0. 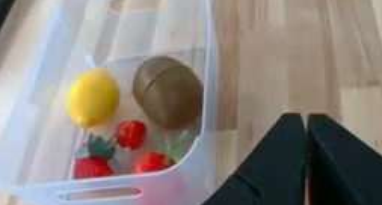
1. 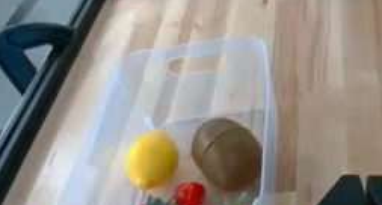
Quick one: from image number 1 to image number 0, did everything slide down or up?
Up

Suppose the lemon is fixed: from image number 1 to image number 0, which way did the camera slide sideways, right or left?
Right

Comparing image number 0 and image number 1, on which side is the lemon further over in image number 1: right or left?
Right

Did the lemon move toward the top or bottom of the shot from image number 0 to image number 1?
Bottom

